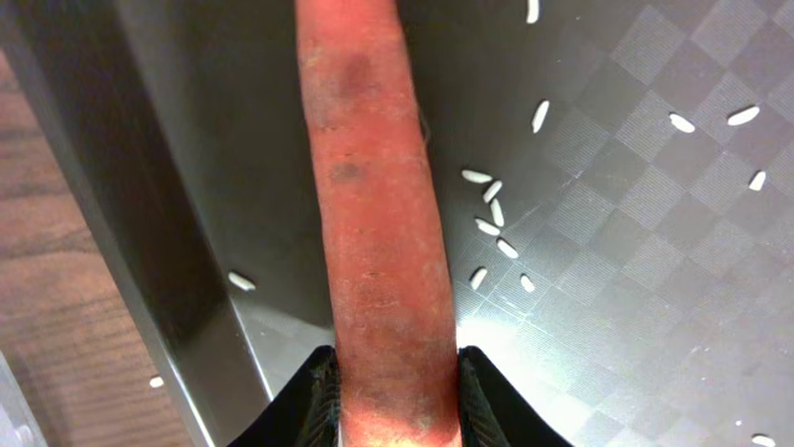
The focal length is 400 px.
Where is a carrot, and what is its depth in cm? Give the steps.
Position in the image: (381, 221)
Edge pixels: (323, 229), (437, 215)
Apparent size = sqrt((437 - 323)^2 + (229 - 215)^2) = 115 px
True size ≈ 2.4 cm
Distance from the camera = focal length * true size / apparent size = 400 * 2.4 / 115 = 8.3 cm
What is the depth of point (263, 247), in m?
0.10
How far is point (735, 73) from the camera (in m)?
0.09
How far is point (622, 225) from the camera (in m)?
0.10
